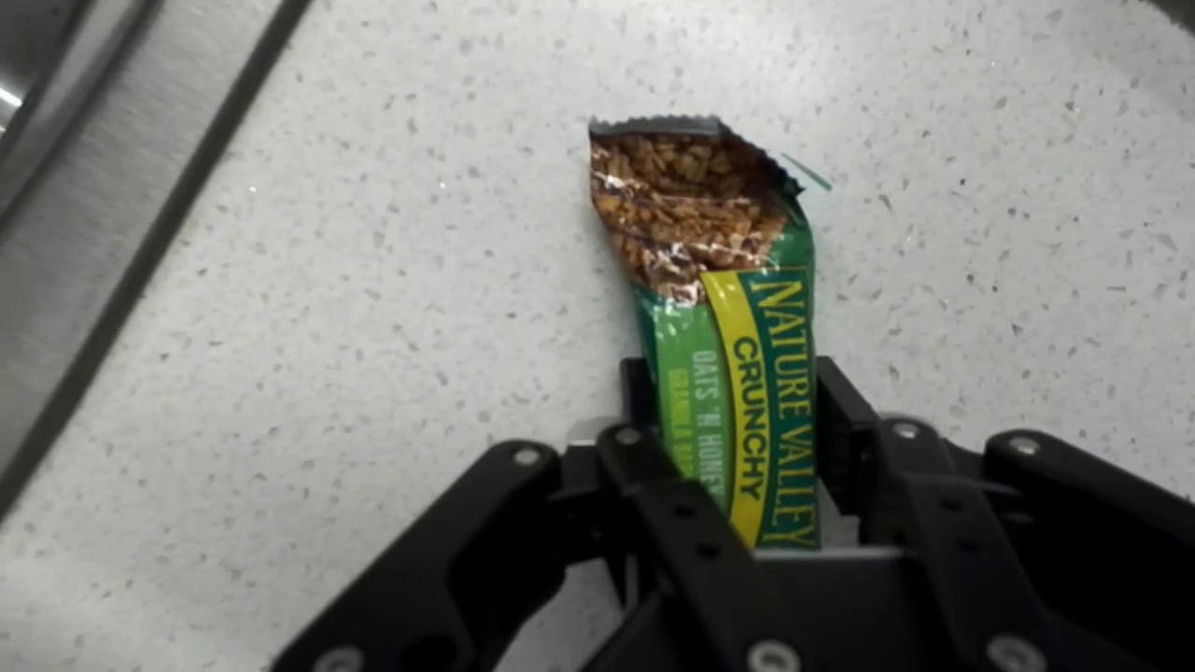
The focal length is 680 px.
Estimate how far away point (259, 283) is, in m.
0.171
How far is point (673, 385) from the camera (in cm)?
14.8
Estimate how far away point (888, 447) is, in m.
0.118
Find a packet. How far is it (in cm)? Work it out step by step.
Pixel: (695, 194)
Edge pixels: (644, 347), (811, 312)
Apparent span = sqrt((811 - 644)^2 + (347 - 312)^2) = 171 px
Actual span: about 3.7 cm
Depth = focal length * actual span / apparent span = 680 * 3.7 / 171 = 14.7 cm
